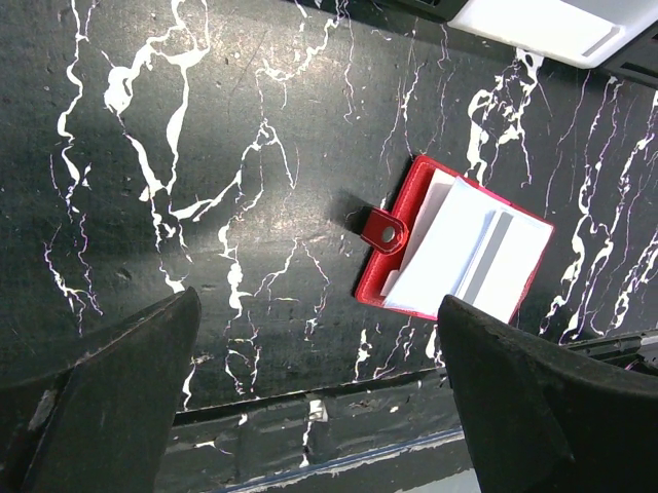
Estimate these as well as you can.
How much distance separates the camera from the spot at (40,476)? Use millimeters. 70
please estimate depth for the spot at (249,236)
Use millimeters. 231
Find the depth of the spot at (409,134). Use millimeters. 253
